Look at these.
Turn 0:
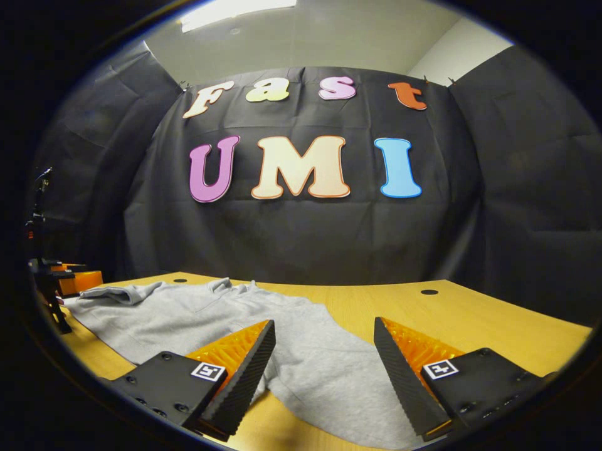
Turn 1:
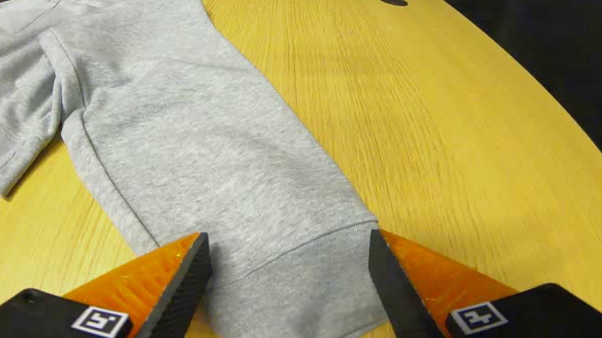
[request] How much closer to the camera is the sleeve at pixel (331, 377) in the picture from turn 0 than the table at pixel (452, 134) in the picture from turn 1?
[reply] 7.4 centimetres.
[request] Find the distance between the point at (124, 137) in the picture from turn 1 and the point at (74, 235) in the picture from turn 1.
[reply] 8.8 centimetres.
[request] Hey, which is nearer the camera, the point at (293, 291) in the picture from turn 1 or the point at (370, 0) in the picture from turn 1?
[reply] The point at (293, 291) in the picture from turn 1.
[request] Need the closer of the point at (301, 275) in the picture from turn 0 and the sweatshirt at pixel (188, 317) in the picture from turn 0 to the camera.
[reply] The sweatshirt at pixel (188, 317) in the picture from turn 0.
